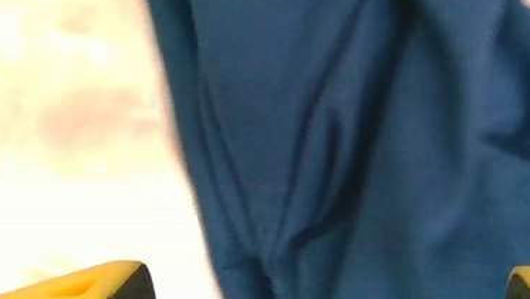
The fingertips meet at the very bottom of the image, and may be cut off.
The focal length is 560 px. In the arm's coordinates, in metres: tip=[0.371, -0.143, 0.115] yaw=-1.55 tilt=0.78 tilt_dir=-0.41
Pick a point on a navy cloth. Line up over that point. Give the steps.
Navy cloth: at (363, 97)
Going straight down, the gripper lands at: (214, 259)
Offset right in the image: about 0.043 m
Offset up in the image: about 0.053 m
Image right, in the arm's axes = (cos(yaw), sin(yaw)) = (cos(-1.55), sin(-1.55)) = (0.021, -1.000)
Image up, in the arm's axes = (-sin(yaw), cos(yaw)) = (1.000, 0.021)
Move = offset right * image right + offset up * image up = 0.043 * (0.021, -1.000) + 0.053 * (1.000, 0.021) = (0.054, -0.042) m
New position = tip + move = (0.371, -0.143) + (0.054, -0.042) = (0.425, -0.185) m
Distance to move = sqrt(0.054^2 + (-0.042)^2) = 0.068 m
Lined up to begin with (within 0.02 m)? 0.068 >= 0.02, so no
